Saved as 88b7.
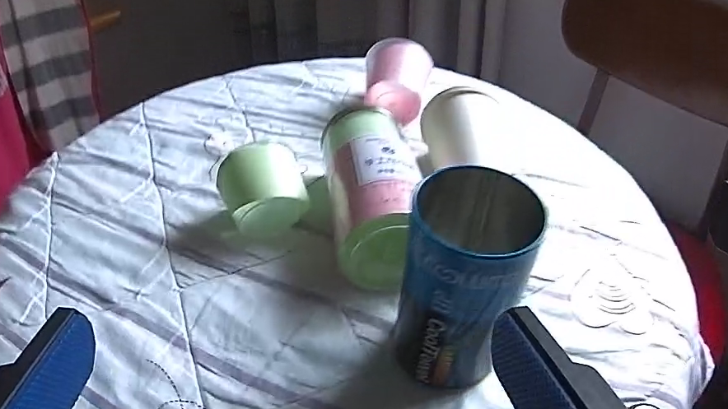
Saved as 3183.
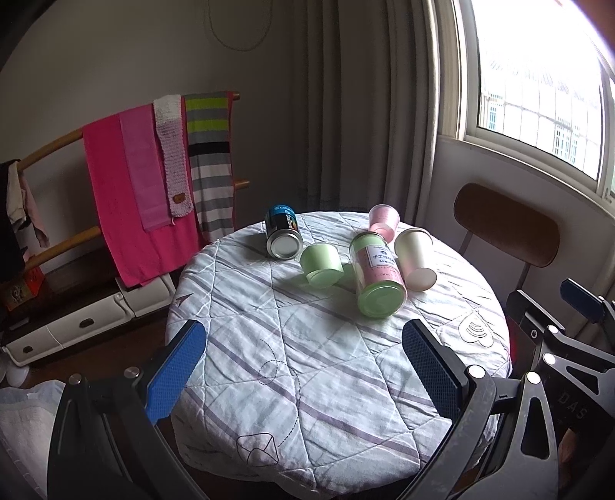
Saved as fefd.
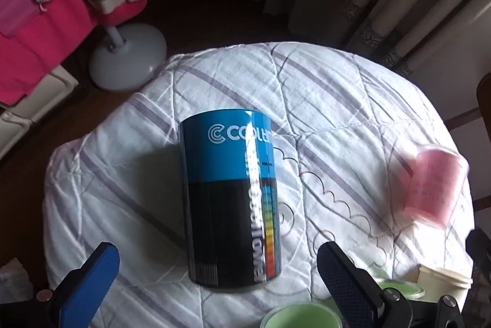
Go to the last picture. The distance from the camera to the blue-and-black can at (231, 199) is 13.2 cm.
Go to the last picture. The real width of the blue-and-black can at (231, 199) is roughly 5.7 cm.
